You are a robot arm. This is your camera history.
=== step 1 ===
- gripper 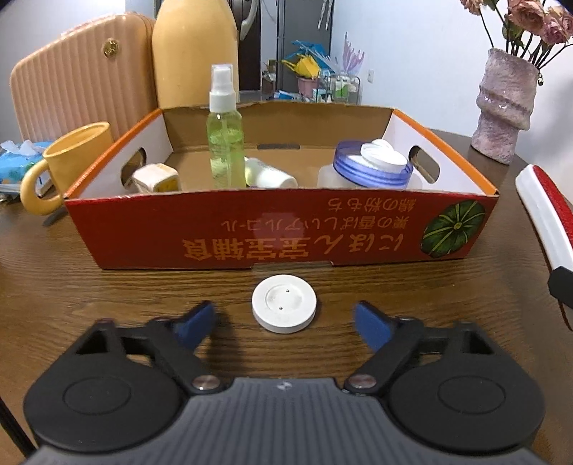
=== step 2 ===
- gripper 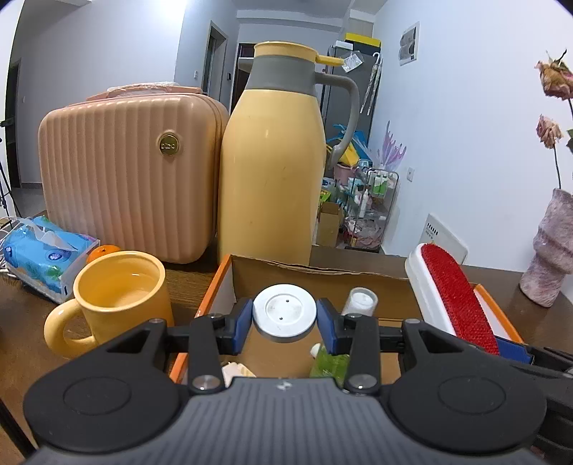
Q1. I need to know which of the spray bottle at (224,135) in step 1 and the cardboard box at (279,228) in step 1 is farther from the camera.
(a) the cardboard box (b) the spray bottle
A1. b

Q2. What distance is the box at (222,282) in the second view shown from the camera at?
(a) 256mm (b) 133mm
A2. a

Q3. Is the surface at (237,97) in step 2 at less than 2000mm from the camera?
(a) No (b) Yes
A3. a

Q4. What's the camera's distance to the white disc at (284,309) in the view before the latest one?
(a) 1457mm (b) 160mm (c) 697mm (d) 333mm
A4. b

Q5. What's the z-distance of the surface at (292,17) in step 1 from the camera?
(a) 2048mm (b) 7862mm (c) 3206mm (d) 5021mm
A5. a

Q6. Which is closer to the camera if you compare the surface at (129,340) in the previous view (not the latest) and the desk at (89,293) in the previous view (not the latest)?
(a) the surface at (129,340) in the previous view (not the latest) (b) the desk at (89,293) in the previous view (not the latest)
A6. a

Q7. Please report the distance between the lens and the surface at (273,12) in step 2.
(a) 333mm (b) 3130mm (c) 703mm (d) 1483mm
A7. b

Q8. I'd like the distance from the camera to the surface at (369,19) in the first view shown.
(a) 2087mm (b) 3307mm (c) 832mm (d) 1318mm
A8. d

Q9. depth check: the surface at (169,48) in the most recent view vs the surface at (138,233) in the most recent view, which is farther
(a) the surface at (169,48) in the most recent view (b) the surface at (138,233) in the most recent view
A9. a

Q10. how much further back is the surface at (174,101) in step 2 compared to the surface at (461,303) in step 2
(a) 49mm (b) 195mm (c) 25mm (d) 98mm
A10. d

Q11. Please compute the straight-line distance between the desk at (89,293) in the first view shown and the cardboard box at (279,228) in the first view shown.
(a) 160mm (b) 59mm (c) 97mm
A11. a

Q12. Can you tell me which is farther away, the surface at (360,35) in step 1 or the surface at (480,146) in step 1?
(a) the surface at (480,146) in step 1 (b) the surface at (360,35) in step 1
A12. b

